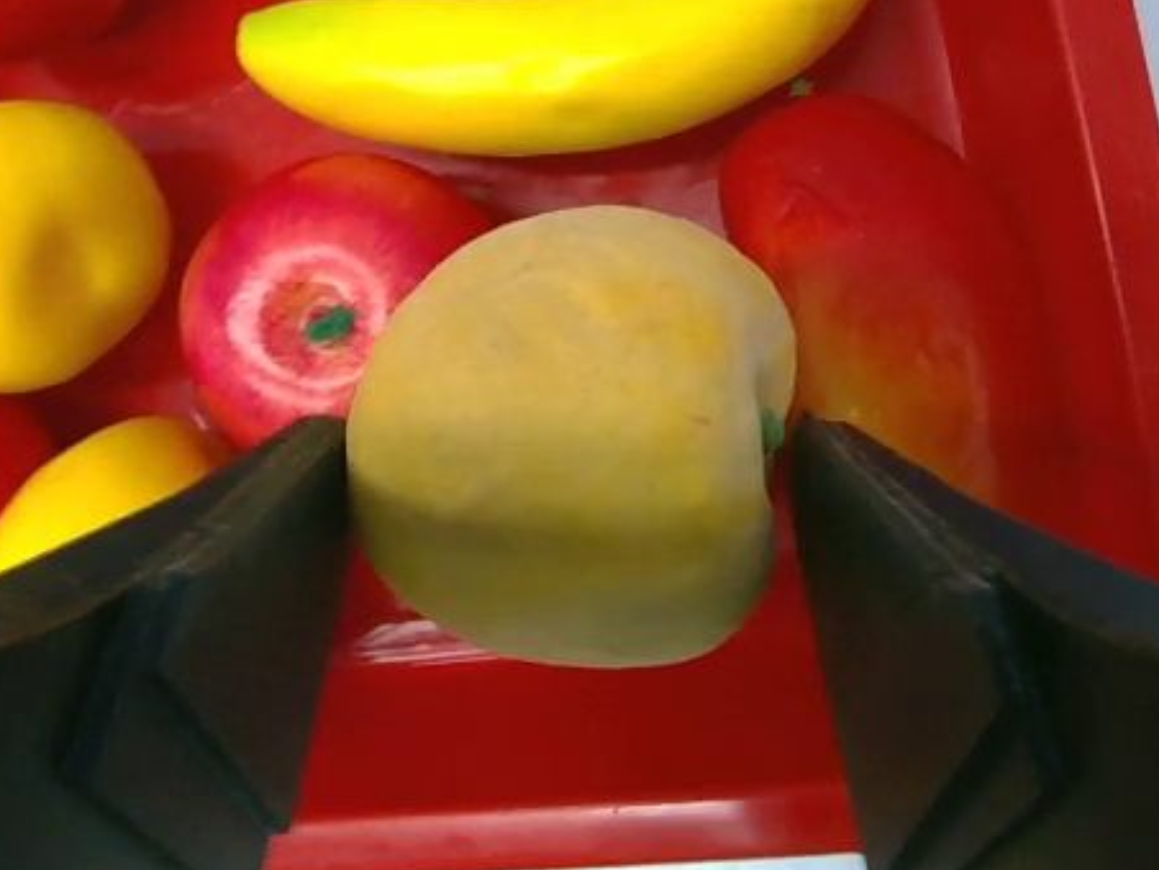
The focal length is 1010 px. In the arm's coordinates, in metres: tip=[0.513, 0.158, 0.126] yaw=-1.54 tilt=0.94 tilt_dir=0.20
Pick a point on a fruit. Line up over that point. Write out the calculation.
Fruit: pixel (567, 419)
Going straight down, the gripper lands at: (554, 426)
Error right in the image ≈ 0.008 m
Error up in the image ≈ 0.003 m
Image right, in the arm's axes = (cos(yaw), sin(yaw)) = (cos(-1.54), sin(-1.54)) = (0.031, -1.000)
Image up, in the arm's axes = (-sin(yaw), cos(yaw)) = (1.000, 0.031)
Move = error right × image right + error up × image up = 0.008 × (0.031, -1.000) + 0.003 × (1.000, 0.031) = (0.003, -0.008) m
Target = tip + move = (0.513, 0.158) + (0.003, -0.008) = (0.516, 0.150) m
Distance to move = √(0.003² + (-0.008)²) = 0.009 m
Lined up before moving (within 0.02 m)? 0.009 < 0.02, so yes
